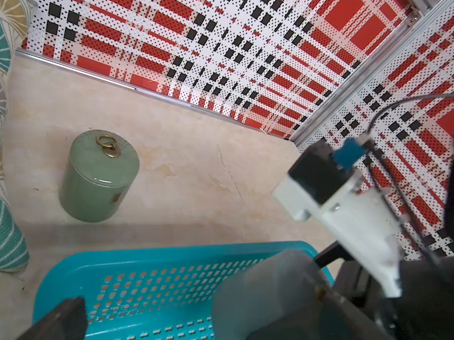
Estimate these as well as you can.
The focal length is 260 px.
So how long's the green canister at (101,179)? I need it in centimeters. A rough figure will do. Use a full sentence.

At full length, the green canister at (101,179) measures close to 11 cm.

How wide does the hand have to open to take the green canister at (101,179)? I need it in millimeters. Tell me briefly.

The green canister at (101,179) is roughly 74 mm across.

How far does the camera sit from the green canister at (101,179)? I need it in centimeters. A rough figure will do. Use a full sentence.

The green canister at (101,179) has a depth from the camera of 29 cm.

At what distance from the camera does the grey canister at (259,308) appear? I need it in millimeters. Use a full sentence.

Measured from the camera, the grey canister at (259,308) is 198 mm away.

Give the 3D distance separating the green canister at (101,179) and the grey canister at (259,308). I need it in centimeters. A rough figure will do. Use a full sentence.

Measured point to point, the green canister at (101,179) and the grey canister at (259,308) are 20 cm apart.

